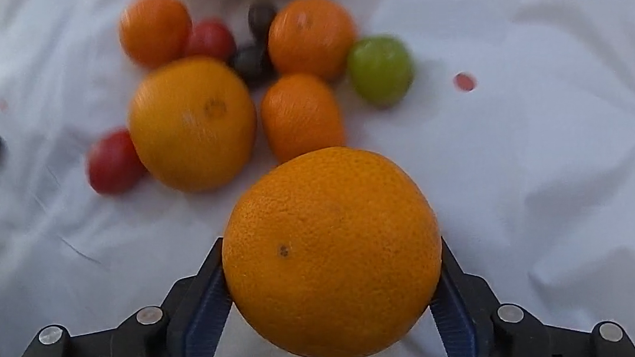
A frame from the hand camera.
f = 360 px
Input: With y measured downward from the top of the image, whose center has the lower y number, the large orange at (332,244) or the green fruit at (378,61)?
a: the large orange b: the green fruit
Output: b
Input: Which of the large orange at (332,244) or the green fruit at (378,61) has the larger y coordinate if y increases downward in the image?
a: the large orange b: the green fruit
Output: a
